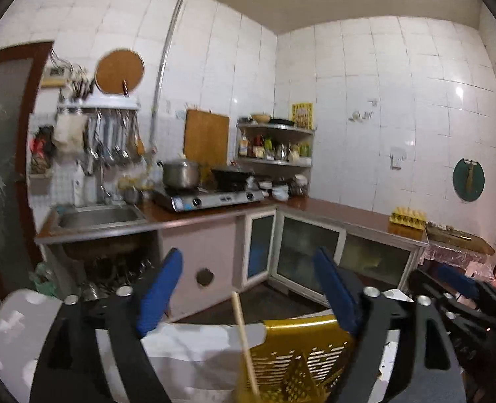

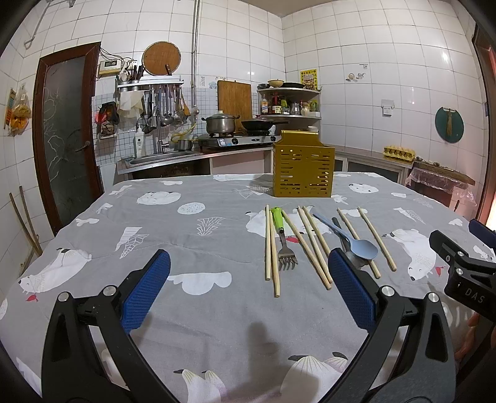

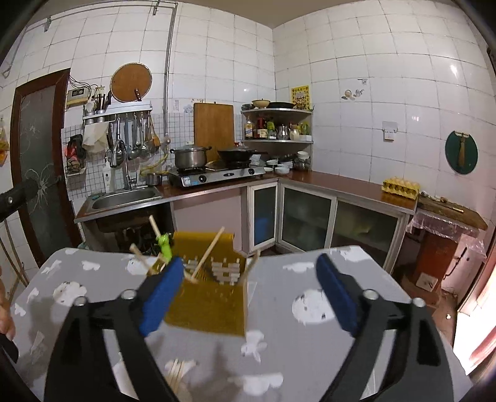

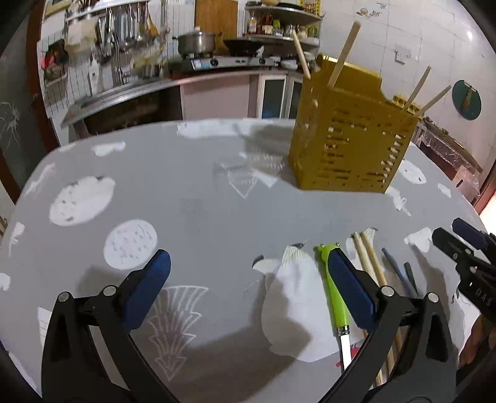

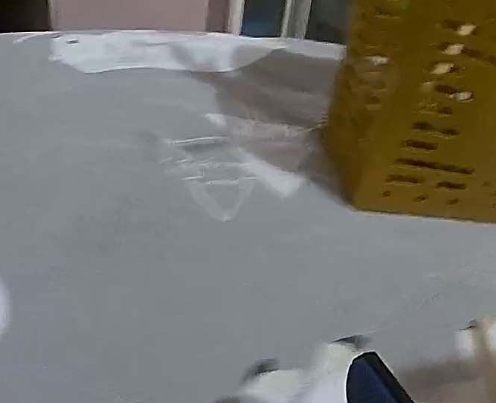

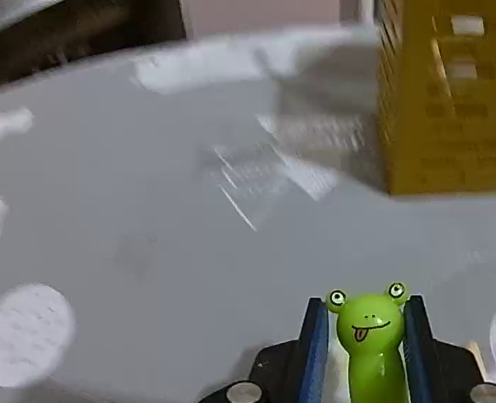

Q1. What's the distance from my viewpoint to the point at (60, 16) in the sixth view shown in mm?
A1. Around 879 mm.

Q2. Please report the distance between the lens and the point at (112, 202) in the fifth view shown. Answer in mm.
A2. Around 208 mm.

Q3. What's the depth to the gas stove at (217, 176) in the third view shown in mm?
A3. Around 1332 mm.

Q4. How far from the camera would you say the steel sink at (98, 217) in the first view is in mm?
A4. Around 857 mm.

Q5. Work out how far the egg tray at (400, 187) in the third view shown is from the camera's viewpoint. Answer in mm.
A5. Around 1046 mm.

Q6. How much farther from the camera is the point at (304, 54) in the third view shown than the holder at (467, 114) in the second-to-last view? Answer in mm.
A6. 1407 mm.

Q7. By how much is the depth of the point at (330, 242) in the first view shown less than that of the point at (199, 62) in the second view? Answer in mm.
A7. 223 mm.

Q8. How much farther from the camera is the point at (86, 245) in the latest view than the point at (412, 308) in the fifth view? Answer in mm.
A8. 38 mm.

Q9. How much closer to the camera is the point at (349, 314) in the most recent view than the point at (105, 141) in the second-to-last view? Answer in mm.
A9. 131 mm.

